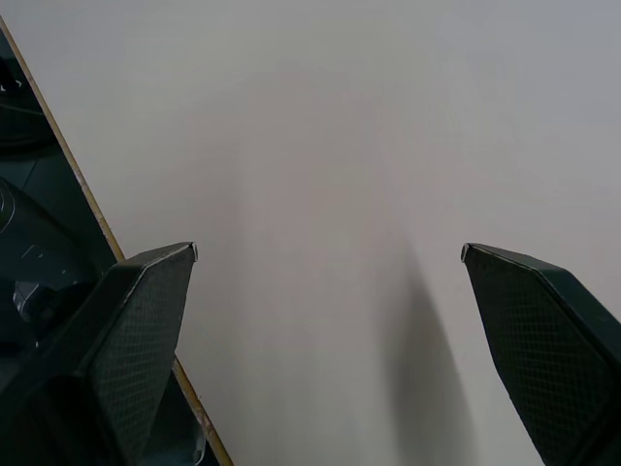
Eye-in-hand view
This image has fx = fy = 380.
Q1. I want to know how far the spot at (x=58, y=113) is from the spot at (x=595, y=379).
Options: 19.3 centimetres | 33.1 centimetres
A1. 19.3 centimetres

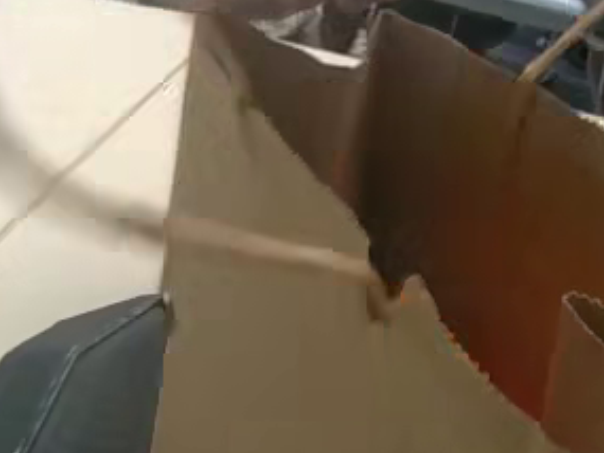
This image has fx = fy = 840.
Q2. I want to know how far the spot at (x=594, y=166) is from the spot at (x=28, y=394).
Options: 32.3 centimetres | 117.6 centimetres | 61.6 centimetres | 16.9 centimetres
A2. 16.9 centimetres

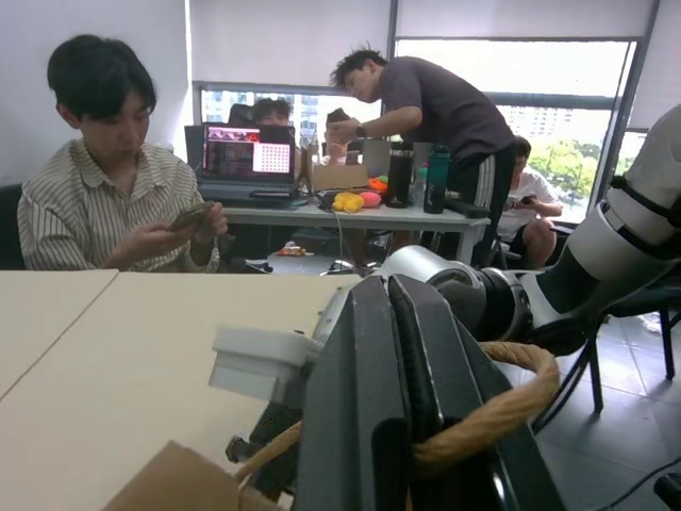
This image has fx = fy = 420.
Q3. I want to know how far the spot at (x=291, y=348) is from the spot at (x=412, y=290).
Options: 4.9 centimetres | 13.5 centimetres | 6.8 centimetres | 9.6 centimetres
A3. 9.6 centimetres

